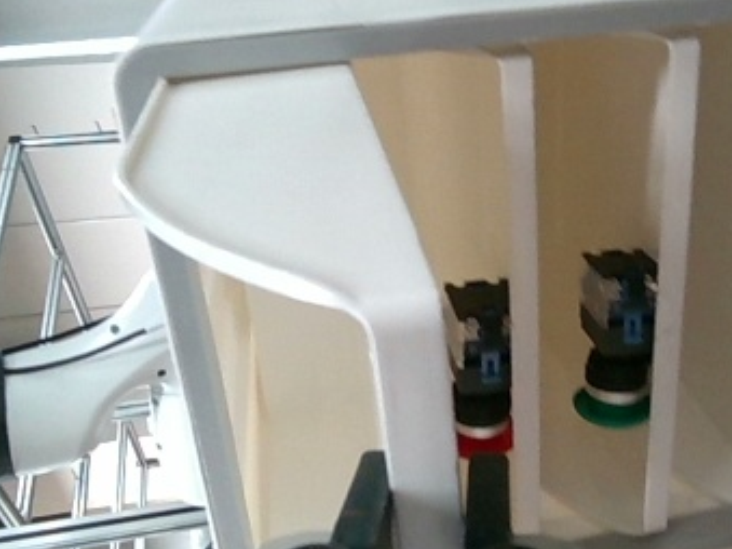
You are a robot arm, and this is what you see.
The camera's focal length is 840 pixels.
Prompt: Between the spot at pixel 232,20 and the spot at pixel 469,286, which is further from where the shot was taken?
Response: the spot at pixel 469,286

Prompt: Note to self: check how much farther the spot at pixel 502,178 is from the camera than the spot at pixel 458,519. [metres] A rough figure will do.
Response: about 0.18m

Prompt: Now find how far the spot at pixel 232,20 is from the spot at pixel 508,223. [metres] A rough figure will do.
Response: about 0.13m

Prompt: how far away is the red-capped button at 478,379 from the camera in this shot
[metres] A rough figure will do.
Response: about 0.36m

